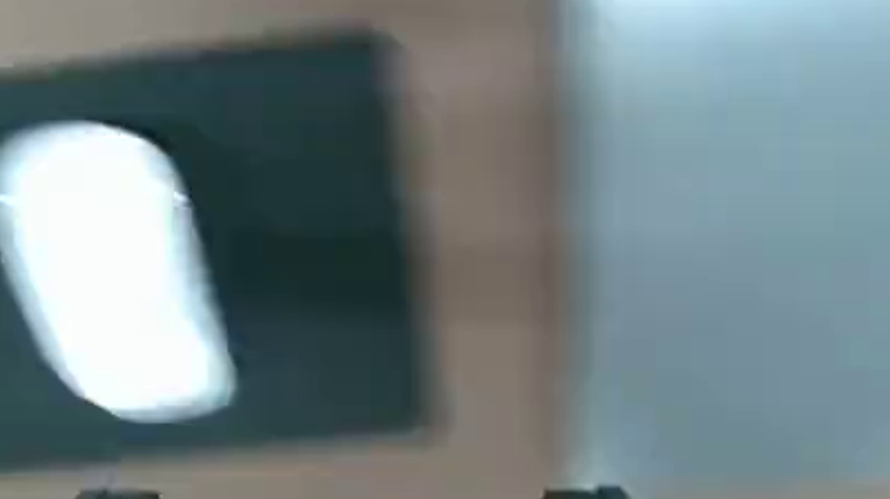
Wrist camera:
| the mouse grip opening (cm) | 7.4 |
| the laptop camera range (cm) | 29.7 |
